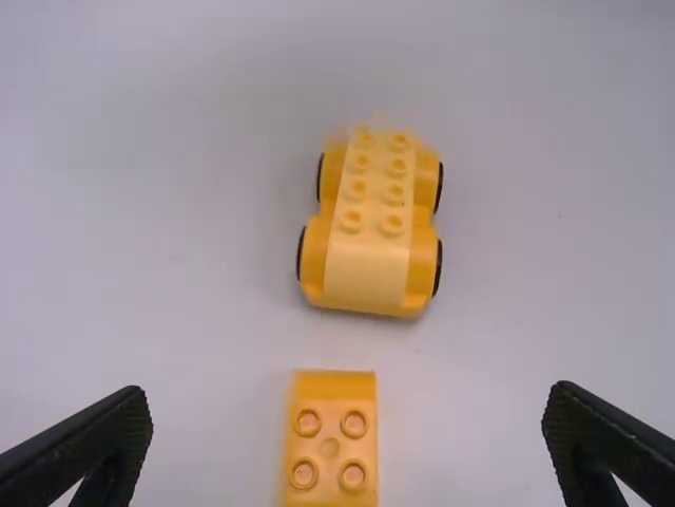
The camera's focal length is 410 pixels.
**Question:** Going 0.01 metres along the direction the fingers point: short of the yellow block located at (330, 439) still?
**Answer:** yes

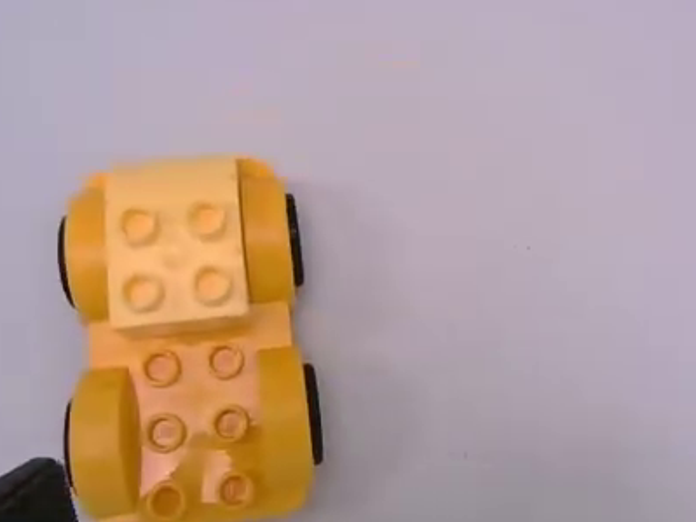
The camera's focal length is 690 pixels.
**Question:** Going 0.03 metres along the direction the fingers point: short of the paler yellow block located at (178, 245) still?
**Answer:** yes

